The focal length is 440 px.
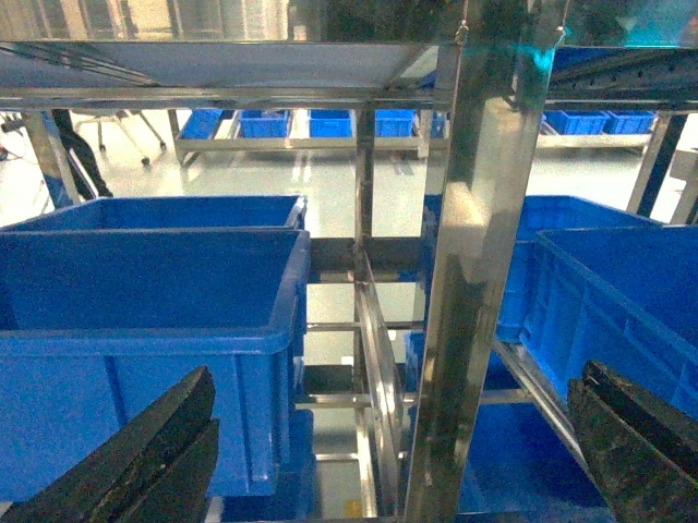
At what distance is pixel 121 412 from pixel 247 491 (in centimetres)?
12.9

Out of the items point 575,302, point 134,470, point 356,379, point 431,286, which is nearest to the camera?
point 134,470

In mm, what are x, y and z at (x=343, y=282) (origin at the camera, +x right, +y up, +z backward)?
(-38, -24, -1020)

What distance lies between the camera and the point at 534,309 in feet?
1.944

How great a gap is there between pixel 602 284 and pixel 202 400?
0.438 m

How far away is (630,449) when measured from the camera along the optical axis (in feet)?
0.273

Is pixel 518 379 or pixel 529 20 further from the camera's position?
pixel 518 379

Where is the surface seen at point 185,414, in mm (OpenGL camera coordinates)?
(-34, -28, -86)

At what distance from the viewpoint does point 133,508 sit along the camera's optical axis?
0.231 ft

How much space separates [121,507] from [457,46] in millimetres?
166

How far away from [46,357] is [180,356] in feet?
0.326

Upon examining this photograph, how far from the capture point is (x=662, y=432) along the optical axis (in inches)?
3.04

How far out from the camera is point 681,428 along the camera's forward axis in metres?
0.076

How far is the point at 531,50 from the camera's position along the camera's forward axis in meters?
0.159

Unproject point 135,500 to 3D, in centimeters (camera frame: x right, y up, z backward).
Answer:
(-3.6, -3.7, -7.1)

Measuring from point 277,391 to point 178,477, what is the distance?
30.5 centimetres

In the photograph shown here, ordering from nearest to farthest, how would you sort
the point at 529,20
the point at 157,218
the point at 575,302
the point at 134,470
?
the point at 134,470 < the point at 529,20 < the point at 575,302 < the point at 157,218

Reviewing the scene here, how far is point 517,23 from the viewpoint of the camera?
15.4cm

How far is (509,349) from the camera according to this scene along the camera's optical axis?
67.4 centimetres

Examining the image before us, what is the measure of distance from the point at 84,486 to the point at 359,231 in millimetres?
952

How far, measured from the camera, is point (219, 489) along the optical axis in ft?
1.294

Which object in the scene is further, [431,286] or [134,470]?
[431,286]

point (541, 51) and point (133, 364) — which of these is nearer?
point (541, 51)
